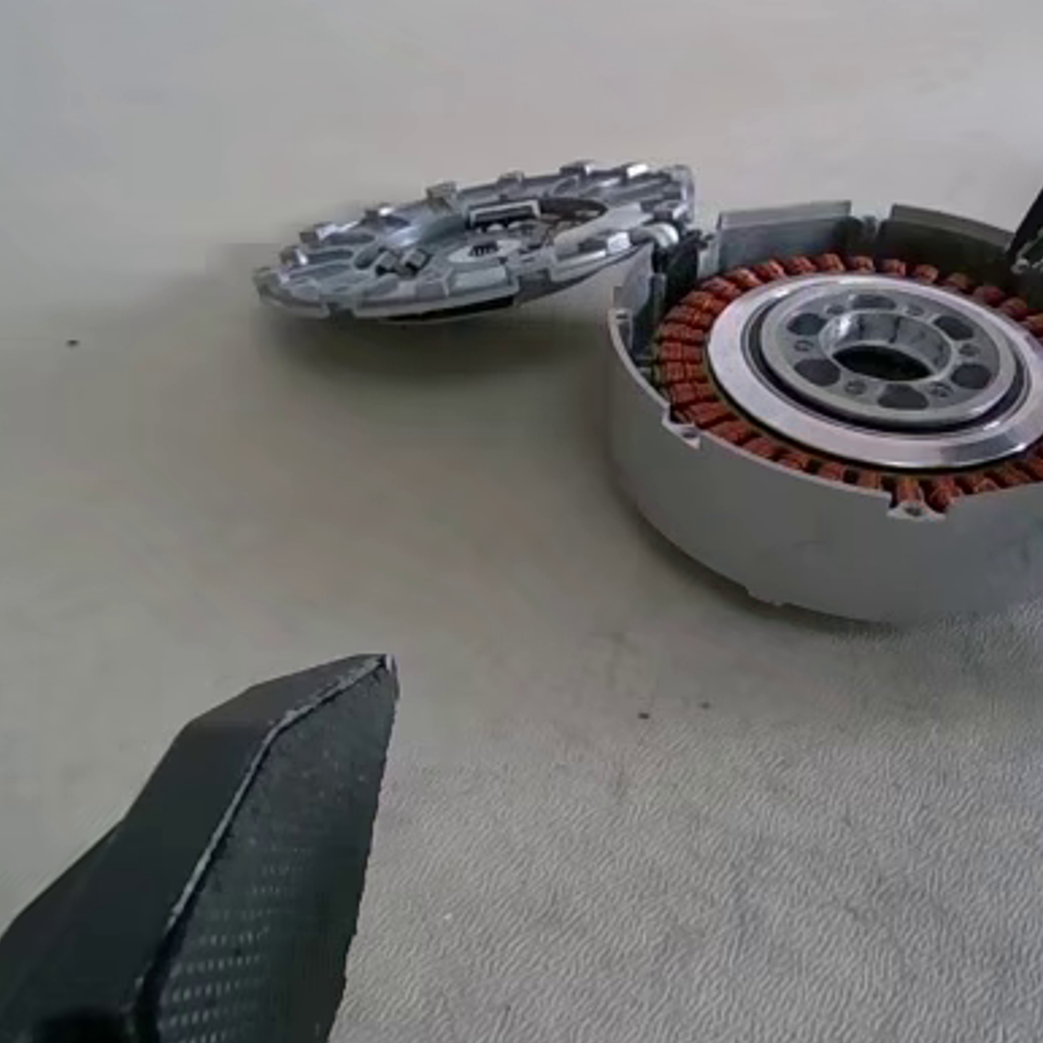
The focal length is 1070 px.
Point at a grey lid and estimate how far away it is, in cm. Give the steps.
Position in the image: (495, 244)
Endpoints: (258, 286), (691, 204)
Size in the image = sqrt((691 - 258)^2 + (286 - 204)^2) = 441 px
Real size ≈ 9.7 cm
Distance = focal length * real size / size in the image = 1070 * 9.7 / 441 = 23.5 cm
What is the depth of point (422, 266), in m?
0.229
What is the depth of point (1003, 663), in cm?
18.5
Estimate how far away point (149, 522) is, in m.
0.188
